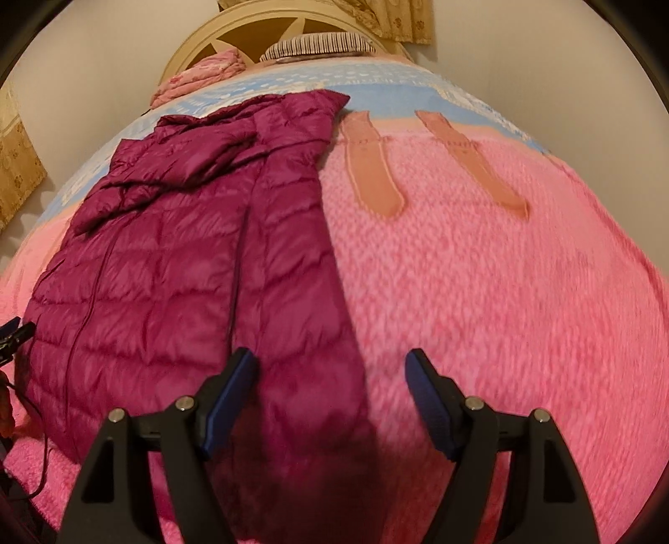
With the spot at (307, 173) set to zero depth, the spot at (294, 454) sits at -103 millimetres.
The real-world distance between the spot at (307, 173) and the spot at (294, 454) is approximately 190 millimetres.
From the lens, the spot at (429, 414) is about 78 millimetres away.
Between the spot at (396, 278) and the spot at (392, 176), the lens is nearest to the spot at (396, 278).
